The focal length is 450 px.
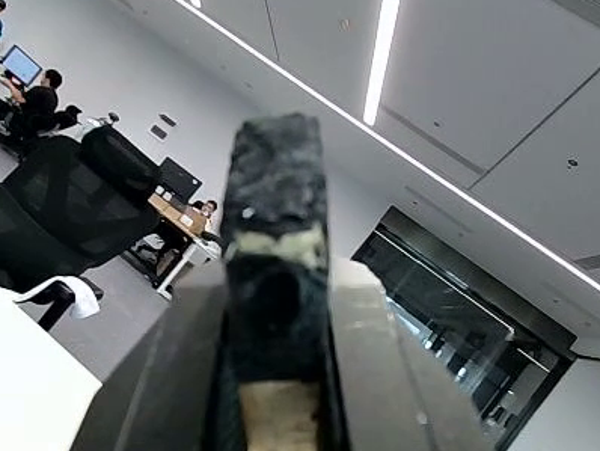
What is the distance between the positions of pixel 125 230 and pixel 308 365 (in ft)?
4.983

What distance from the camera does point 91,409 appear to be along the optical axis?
0.207ft

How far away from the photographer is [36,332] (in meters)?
0.668

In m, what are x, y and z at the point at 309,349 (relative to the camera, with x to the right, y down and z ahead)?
(0.001, 0.019, 0.068)

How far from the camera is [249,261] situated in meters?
0.061

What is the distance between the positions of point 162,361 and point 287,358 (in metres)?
0.019

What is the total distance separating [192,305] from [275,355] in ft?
0.051

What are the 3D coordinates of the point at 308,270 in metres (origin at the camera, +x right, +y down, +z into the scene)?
(0.001, 0.006, 0.062)

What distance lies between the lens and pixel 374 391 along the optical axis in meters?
0.061

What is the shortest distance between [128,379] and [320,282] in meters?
0.031

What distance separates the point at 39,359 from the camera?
60.9 cm

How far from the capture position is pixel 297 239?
2.42 inches

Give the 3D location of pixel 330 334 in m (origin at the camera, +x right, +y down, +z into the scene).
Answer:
(0.005, 0.017, 0.070)

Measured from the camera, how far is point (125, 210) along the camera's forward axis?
1493 millimetres

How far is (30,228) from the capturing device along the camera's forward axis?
53.79 inches

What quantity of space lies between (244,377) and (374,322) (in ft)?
0.072

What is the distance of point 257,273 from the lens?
0.062 meters
